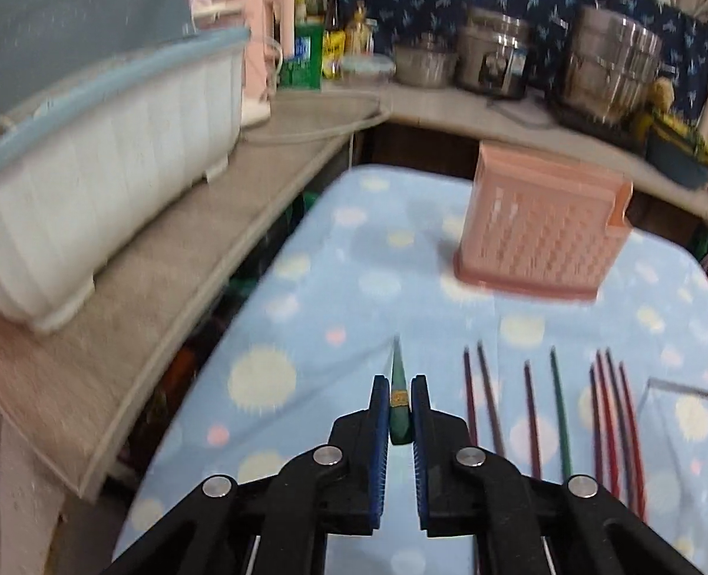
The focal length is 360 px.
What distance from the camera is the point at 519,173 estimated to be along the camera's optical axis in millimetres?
290

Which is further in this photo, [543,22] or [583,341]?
[543,22]

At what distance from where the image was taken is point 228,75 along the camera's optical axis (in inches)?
13.32

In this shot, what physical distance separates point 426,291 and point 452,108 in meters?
0.604

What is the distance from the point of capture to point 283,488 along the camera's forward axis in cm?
6.3

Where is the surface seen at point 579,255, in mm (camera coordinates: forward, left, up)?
(332, -239, 35)

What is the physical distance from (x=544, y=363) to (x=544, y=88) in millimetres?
1187

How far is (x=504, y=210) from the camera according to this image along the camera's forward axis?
321 mm

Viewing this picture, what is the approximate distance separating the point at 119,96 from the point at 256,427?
29.2 cm

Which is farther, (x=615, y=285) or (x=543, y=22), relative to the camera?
(x=543, y=22)

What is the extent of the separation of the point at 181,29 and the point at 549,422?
2.119 ft

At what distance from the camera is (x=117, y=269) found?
1.006ft

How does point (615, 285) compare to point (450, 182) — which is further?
point (450, 182)

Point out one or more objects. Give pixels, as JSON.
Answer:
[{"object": "green lacquered chopstick", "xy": [399, 380]}]

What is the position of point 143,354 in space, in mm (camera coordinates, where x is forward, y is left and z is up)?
(243, 164, -50)

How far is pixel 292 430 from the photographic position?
10.76 inches

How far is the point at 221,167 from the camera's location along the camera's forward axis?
1.440 ft

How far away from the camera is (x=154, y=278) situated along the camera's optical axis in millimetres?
300
